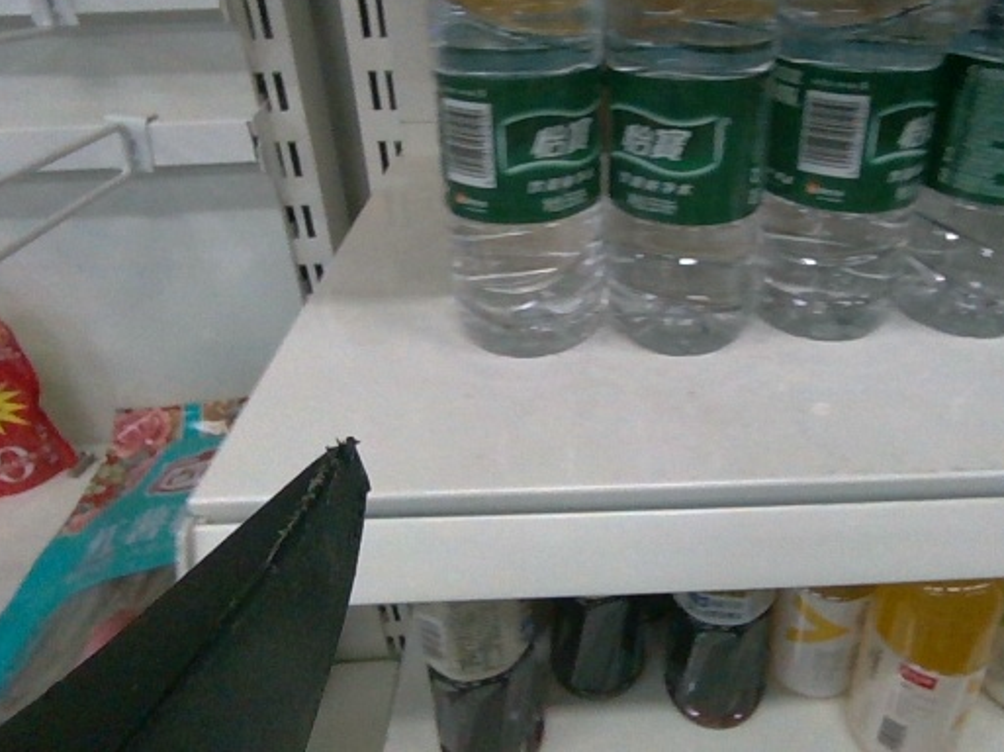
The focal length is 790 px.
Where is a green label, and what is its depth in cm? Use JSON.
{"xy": [519, 136], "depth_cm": 27.5}
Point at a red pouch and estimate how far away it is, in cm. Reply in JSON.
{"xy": [18, 449], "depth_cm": 58.5}
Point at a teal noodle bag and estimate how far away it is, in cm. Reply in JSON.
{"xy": [106, 566], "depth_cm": 48.6}
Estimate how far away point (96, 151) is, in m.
0.502
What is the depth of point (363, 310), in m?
0.362
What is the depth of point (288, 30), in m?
0.516
